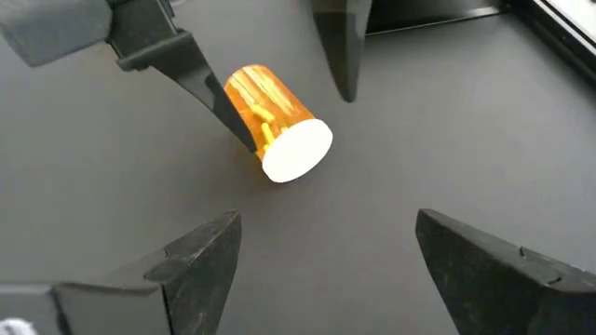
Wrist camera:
Guess how far the white cap seen at (x=298, y=151) is from the lens. Give it in cm.
18.3cm
Report the depth value at the spot at pixel (x=295, y=162). Give it in cm.
18.7cm
Estimate how far from the lens the spot at pixel (x=527, y=235) is. Give it in cm.
19.0cm
Looking at this photo, what's the depth of the spot at pixel (x=154, y=88), in cm?
22.5cm
How far off is the white cap seen at (x=298, y=151) from the spot at pixel (x=460, y=28), in cm?
22.7cm
Give me the depth of the spot at pixel (x=556, y=157). Give it in cm.
22.2cm
In terms of distance to the camera, which is greater: the spot at pixel (x=460, y=28) or the spot at pixel (x=411, y=274)?
The spot at pixel (x=460, y=28)
What is the distance between the camera and the spot at pixel (x=63, y=210), in cm?
17.7cm
